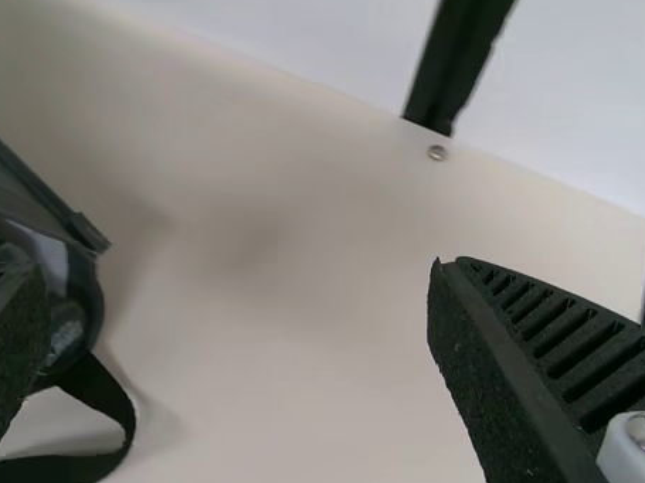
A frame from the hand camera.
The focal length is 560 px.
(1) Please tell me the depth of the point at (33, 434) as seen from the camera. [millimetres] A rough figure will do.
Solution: 296mm
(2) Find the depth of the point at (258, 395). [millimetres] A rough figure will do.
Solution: 322mm
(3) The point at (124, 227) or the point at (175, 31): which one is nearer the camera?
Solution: the point at (124, 227)
